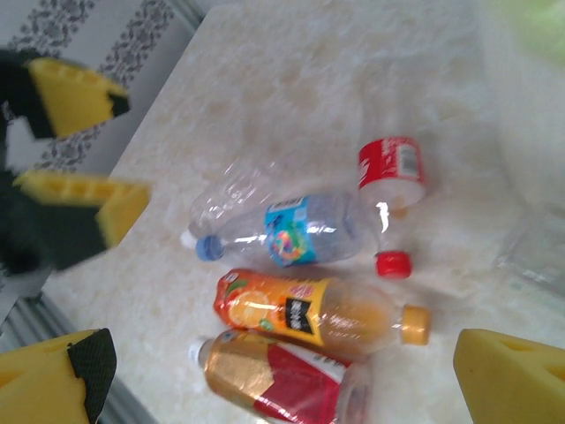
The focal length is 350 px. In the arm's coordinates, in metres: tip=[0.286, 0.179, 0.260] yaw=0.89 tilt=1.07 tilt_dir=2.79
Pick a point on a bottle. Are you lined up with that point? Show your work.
Bottle: at (283, 382)
Where the gripper would land if it went straight down: (438, 392)
Offset right in the picture ≈ -0.106 m
Offset up in the picture ≈ 0.008 m
Picture right, in the arm's axes = (cos(yaw), sin(yaw)) = (cos(0.89), sin(0.89)) = (0.629, 0.777)
Picture up, in the arm's axes = (-sin(yaw), cos(yaw)) = (-0.777, 0.629)
Move = offset right * picture right + offset up * picture up = -0.106 * (0.629, 0.777) + 0.008 * (-0.777, 0.629) = (-0.073, -0.077) m
Goal = tip + move = (0.286, 0.179) + (-0.073, -0.077) = (0.213, 0.102) m
Distance to move = sqrt((-0.073)^2 + (-0.077)^2) = 0.106 m
Lined up (within 0.02 m)? 0.106 >= 0.02, so no
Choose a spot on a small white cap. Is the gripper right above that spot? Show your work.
Small white cap: at (199, 342)
Where the gripper would land if it went straight down: (438, 392)
Offset right in the picture ≈ -0.221 m
Offset up in the picture ≈ 0.053 m
Picture right, in the arm's axes = (cos(yaw), sin(yaw)) = (cos(0.89), sin(0.89)) = (0.629, 0.777)
Picture up, in the arm's axes = (-sin(yaw), cos(yaw)) = (-0.777, 0.629)
Move = offset right * picture right + offset up * picture up = -0.221 * (0.629, 0.777) + 0.053 * (-0.777, 0.629) = (-0.180, -0.138) m
Goal = tip + move = (0.286, 0.179) + (-0.180, -0.138) = (0.106, 0.041) m
Distance to move = sqrt((-0.180)^2 + (-0.138)^2) = 0.227 m
Lined up (within 0.02 m)? 0.227 >= 0.02, so no
